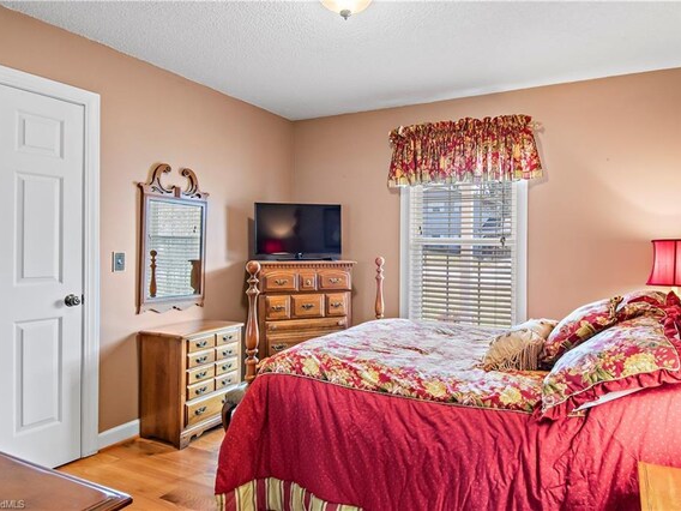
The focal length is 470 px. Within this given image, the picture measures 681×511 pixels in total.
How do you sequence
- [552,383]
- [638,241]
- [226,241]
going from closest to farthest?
1. [552,383]
2. [638,241]
3. [226,241]

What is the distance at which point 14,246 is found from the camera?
2698 millimetres

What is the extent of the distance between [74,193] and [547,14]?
297cm

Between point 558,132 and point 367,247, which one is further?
point 367,247

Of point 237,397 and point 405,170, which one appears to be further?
point 405,170

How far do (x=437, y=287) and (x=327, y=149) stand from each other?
176cm

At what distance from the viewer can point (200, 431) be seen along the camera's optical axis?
329 cm

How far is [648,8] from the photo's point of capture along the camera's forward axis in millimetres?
2494

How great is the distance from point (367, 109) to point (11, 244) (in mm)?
3042

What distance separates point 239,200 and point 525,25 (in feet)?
8.73

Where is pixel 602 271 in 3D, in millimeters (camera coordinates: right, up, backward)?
(2000, -123, -3528)

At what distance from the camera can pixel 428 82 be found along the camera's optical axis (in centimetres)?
368

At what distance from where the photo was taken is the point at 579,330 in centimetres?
204

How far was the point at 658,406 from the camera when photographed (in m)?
1.50

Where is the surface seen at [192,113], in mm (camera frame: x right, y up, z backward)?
(-1174, 1129, -3791)

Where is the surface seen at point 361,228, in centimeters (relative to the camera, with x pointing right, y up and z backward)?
(21, 26, -457)

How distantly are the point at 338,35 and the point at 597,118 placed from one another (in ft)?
6.91

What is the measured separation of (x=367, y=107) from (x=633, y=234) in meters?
2.48

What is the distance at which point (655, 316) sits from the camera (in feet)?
6.12

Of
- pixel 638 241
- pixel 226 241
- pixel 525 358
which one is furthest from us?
pixel 226 241

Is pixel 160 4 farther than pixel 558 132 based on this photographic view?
No

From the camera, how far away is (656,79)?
131 inches

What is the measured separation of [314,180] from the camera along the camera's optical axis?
4837 mm
